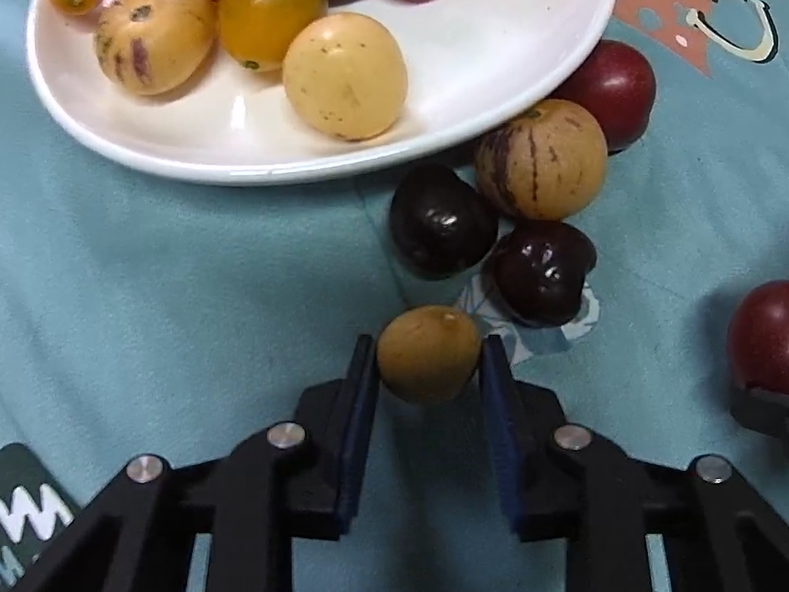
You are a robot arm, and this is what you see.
[INFO] width across the small brown fruit @ (x=427, y=354): 2.6 cm
[INFO] straight-line distance the striped tan fruit @ (x=543, y=158) to the white plate @ (x=519, y=46): 6.4 cm
[INFO] the teal patterned cloth compared to the white plate, nearer: The teal patterned cloth
[INFO] depth of the dark red plum: 10.8 cm
